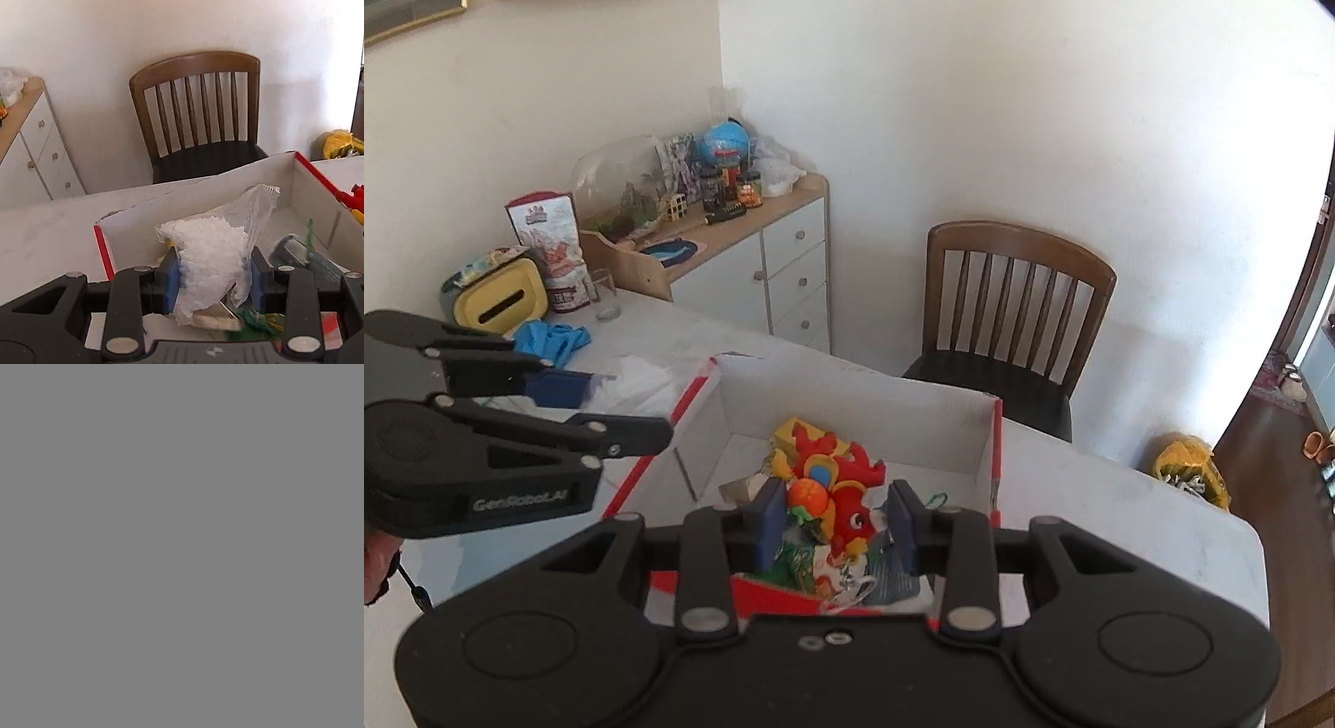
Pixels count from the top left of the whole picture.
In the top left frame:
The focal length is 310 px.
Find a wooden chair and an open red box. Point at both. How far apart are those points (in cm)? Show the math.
Wooden chair: at (200, 110), depth ≈ 113.5 cm
Open red box: at (312, 169), depth ≈ 38.7 cm
Offset across the image ≈ 29.9 cm
Depth offset = 113.5 − 38.7 = 74.8 cm
Total distance = √(offset across the image² + depth offset²) = √(29.9² + 74.8²) = 80.6 cm
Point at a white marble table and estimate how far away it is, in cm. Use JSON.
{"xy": [22, 243], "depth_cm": 45.6}
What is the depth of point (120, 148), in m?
1.223
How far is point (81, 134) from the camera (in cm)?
114.5
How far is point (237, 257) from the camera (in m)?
0.138
